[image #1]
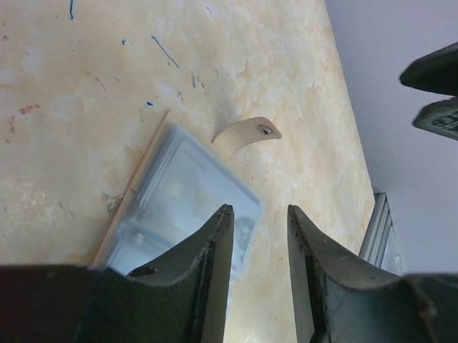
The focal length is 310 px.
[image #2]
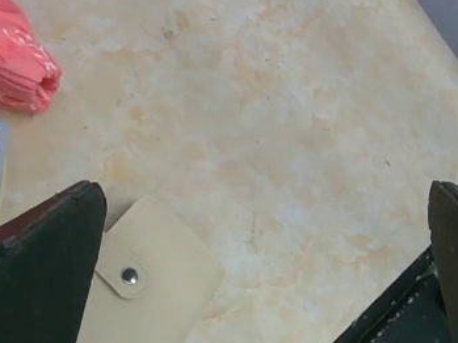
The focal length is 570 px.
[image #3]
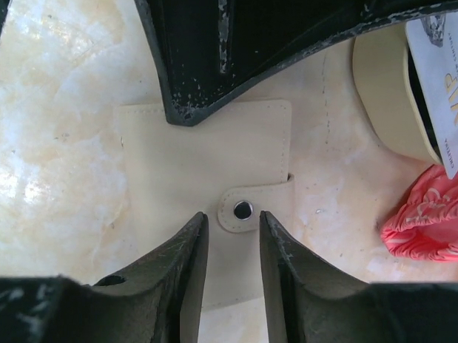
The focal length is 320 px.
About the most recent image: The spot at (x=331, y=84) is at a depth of 17.9 centimetres.
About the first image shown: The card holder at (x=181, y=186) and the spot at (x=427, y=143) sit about 53.1 centimetres from each other.
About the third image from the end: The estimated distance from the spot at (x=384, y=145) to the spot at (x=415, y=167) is 7.1 centimetres.
